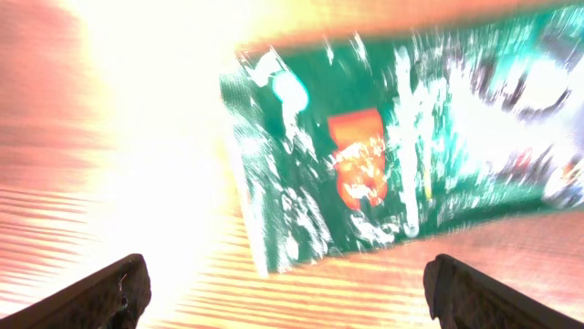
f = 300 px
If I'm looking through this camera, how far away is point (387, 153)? 7.0 in
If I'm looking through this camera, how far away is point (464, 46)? 6.3 in
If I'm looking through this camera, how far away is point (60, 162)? 7.9 in
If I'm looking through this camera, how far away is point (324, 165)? 7.1 in
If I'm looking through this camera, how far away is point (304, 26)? 6.8 in
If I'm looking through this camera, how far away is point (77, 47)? 7.0 in
